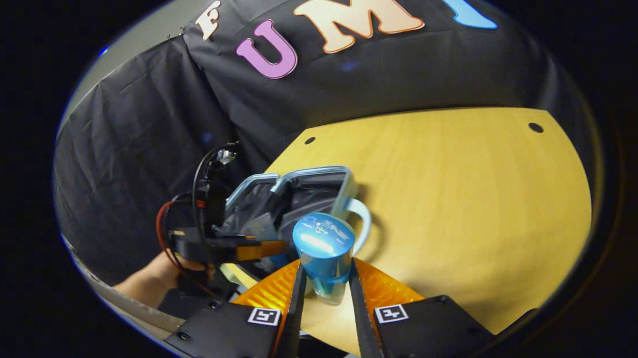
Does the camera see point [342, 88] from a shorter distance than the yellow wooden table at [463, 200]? Nope.
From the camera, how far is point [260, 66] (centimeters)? 65.1
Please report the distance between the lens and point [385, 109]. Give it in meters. 0.643
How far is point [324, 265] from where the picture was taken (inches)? 3.7
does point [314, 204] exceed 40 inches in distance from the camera Nope.
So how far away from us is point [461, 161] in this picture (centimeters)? 35.3
